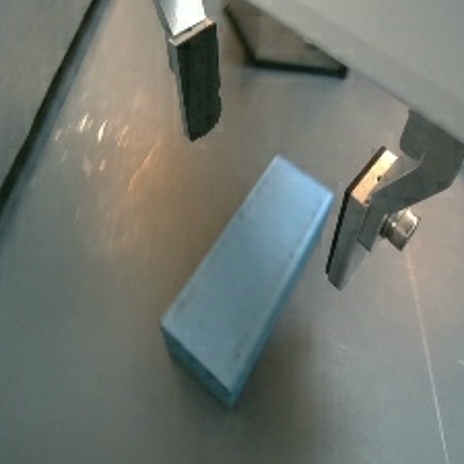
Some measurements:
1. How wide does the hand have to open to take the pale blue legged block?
About 4.1cm across.
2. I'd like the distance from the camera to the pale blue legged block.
14.5cm.
